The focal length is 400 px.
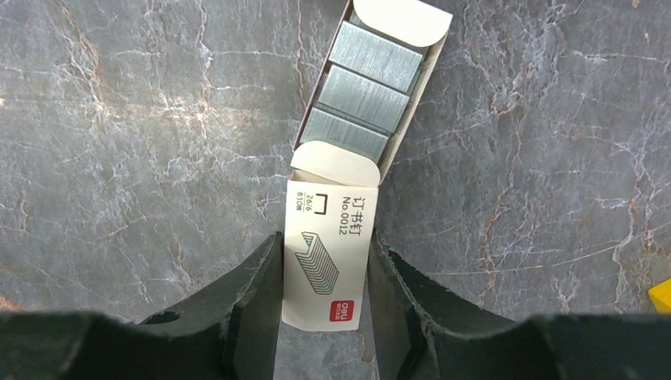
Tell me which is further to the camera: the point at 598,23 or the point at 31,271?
the point at 31,271

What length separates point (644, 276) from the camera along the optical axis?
0.160 metres

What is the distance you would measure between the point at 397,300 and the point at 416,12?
0.081 metres

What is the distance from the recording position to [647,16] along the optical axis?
5.12 inches

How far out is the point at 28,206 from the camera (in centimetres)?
14.7

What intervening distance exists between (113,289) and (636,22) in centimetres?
21.3

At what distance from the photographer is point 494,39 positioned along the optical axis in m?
0.132

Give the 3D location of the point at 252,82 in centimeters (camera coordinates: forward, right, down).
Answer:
(13.5, -2.8, -3.7)

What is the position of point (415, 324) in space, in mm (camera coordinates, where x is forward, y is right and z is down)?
(67, 13, 23)

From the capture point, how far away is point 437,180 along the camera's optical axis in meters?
0.146

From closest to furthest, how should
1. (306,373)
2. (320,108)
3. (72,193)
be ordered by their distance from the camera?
1. (320,108)
2. (72,193)
3. (306,373)

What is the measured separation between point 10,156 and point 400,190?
0.469 ft

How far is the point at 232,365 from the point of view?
0.064 m

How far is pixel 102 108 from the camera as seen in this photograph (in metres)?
0.136

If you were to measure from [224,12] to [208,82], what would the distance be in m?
0.023

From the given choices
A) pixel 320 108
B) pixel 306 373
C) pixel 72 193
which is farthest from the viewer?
pixel 306 373

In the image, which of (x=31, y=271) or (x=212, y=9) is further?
(x=31, y=271)

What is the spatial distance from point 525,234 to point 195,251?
12.8cm

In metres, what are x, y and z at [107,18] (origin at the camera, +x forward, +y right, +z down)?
(0.128, -0.074, -0.056)

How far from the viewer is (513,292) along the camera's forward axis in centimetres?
16.1

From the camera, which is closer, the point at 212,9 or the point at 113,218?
the point at 212,9

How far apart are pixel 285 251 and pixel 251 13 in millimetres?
79

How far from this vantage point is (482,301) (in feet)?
0.532
